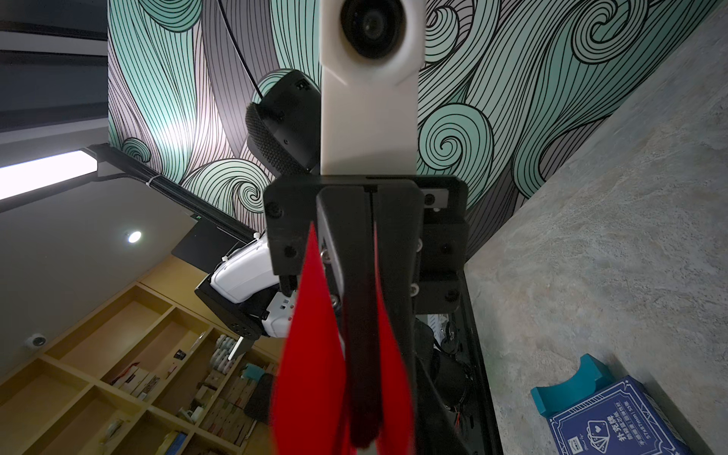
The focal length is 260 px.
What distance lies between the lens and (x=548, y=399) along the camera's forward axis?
0.273 meters

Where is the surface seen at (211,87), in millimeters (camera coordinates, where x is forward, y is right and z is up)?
(584, -365, 294)

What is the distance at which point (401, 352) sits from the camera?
69mm

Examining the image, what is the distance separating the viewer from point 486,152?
0.546 meters

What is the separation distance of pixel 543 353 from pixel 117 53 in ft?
3.283

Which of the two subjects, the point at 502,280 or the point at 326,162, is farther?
the point at 502,280

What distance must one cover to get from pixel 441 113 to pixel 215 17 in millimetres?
492

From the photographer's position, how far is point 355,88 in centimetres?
10.3

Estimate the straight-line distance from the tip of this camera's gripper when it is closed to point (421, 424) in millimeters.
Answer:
33

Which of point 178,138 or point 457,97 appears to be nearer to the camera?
point 457,97

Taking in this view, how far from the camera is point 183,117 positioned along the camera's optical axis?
63.5 cm

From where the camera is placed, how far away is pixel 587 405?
0.785ft

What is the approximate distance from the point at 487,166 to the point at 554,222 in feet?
0.615

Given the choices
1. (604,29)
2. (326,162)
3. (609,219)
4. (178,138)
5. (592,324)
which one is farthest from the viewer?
(178,138)

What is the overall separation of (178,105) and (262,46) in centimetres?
27.6

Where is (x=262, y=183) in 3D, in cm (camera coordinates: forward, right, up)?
(68.4, -28.8, 10.2)

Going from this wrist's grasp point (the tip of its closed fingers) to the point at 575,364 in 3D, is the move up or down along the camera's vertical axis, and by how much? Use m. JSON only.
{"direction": "down", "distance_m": 0.096}

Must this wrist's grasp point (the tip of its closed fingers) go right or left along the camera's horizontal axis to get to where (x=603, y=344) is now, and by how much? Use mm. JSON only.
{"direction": "right", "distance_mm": 246}

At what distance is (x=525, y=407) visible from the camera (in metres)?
0.309

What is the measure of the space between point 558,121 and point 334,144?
561 millimetres

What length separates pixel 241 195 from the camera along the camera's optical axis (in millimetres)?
715

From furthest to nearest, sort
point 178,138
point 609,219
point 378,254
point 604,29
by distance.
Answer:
point 178,138 > point 604,29 > point 609,219 > point 378,254

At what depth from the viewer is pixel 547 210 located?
445 mm

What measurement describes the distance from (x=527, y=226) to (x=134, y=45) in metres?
0.915

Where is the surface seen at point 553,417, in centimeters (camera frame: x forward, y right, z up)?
(26.0, 18.6, -18.4)

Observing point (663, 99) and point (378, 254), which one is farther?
point (663, 99)

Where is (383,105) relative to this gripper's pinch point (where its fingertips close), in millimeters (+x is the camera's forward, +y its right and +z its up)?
(11, 5, 97)
